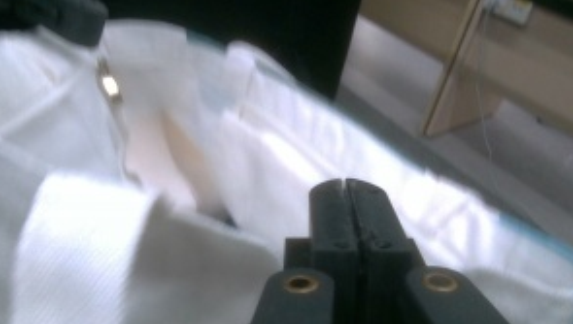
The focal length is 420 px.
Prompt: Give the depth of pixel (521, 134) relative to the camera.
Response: 2.22 m

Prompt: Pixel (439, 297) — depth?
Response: 0.06 m

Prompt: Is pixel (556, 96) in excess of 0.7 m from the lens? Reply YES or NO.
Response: YES

